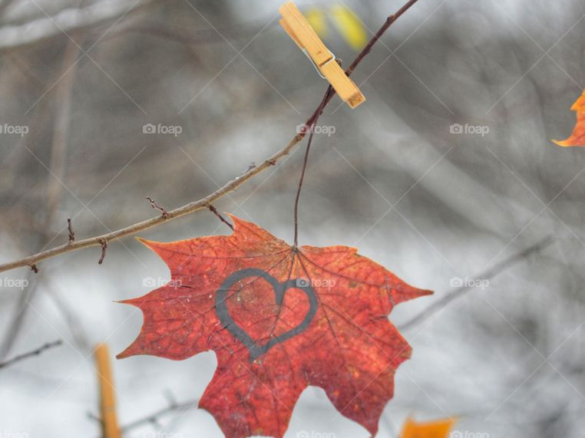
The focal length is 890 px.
[request] Set the gripper width for the wooden clothespin seen at [318, 54]: how wide is it? Round it.
[reply] 1 cm.
[request] longest dimension the wooden clothespin seen at [318, 54]
Round it.
[reply] 6 cm.
[request] Who is nearer to the camera, the thin twig seen at [478, 278] or the red maple leaf seen at [277, 327]?
[reply] The red maple leaf.
